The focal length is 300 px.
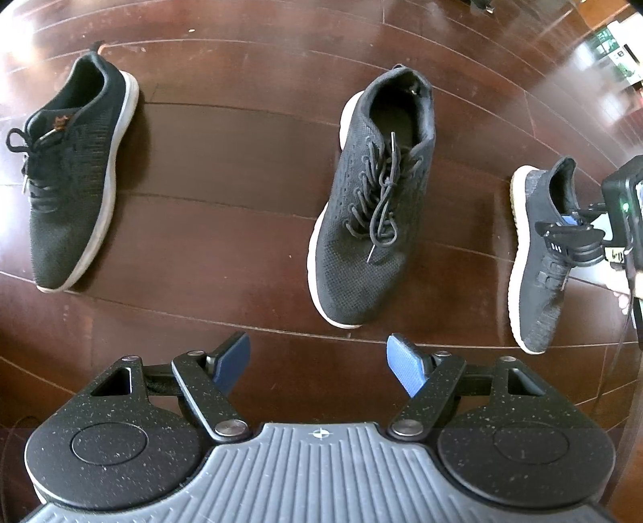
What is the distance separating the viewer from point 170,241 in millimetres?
267

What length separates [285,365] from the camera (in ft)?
0.892

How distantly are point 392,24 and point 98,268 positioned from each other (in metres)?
0.529

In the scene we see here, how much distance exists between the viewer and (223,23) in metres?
0.316

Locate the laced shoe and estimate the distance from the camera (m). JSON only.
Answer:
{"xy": [374, 209], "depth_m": 0.238}

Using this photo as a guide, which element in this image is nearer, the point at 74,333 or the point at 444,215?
the point at 74,333

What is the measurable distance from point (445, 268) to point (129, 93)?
1.324ft

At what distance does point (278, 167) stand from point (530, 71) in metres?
0.570

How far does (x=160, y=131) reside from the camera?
0.279 meters

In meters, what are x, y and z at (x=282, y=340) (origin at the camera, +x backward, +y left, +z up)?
(-0.275, 0.035, -0.068)

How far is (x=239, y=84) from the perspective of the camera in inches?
12.06

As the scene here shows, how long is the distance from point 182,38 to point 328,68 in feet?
0.696

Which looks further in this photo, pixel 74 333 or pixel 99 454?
pixel 74 333

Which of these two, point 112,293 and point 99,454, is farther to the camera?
point 112,293

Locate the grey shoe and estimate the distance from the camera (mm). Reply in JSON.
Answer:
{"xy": [539, 290], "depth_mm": 288}

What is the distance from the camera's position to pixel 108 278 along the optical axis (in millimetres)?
250

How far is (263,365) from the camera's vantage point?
0.880ft

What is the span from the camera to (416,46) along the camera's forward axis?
14.26 inches

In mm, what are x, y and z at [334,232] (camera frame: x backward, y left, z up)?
(-248, -12, 28)
